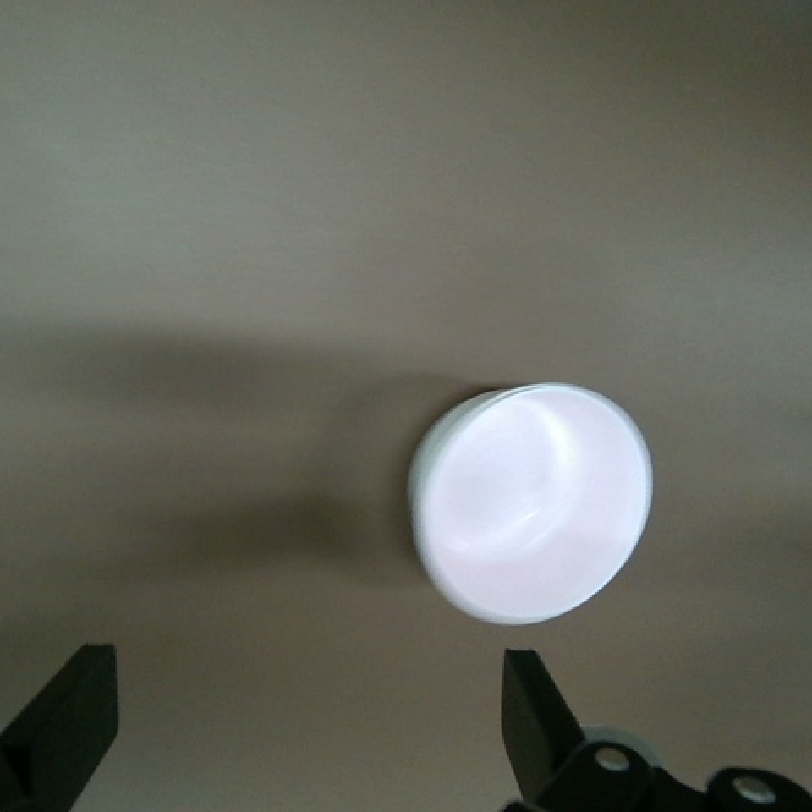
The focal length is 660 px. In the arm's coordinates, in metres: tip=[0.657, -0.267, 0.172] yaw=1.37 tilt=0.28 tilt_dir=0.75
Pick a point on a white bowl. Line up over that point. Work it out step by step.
White bowl: pixel (530, 481)
Going straight down, the gripper lands at: (252, 452)
Gap right in the picture ≈ 0.152 m
Gap up in the picture ≈ -0.028 m
Picture right, in the arm's axes = (cos(yaw), sin(yaw)) = (cos(1.37), sin(1.37)) = (0.199, 0.980)
Picture up, in the arm's axes = (-sin(yaw), cos(yaw)) = (-0.980, 0.199)
Move = gap right × picture right + gap up × picture up = 0.152 × (0.199, 0.980) + (-0.028) × (-0.980, 0.199) = (0.058, 0.143) m
New position = tip + move = (0.657, -0.267) + (0.058, 0.143) = (0.715, -0.124) m
Length of the move = √(0.058² + 0.143²) = 0.154 m
Lined up to begin with (within 0.02 m)? 0.154 ≥ 0.02, so no
